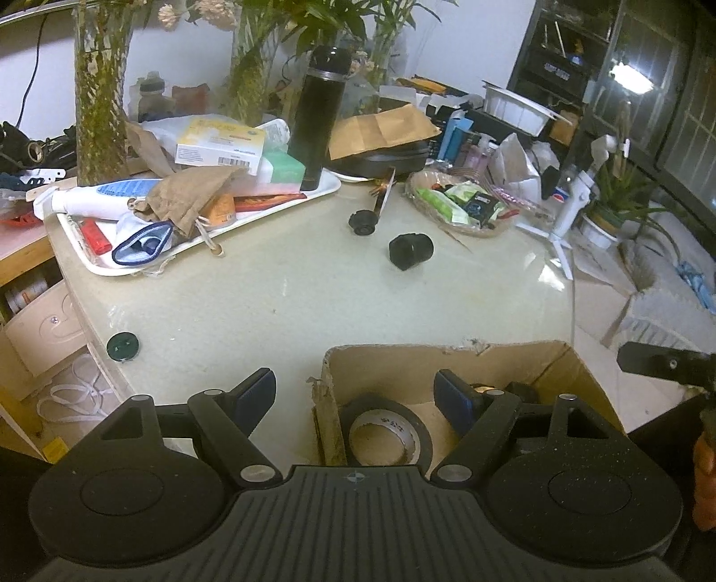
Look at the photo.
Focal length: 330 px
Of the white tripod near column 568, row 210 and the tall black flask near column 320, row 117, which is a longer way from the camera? the white tripod
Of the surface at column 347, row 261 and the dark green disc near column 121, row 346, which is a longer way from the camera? the surface at column 347, row 261
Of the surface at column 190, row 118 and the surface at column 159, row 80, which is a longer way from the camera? the surface at column 159, row 80
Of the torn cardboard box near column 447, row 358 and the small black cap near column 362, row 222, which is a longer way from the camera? the small black cap
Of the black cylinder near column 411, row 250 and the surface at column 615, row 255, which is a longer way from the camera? the surface at column 615, row 255
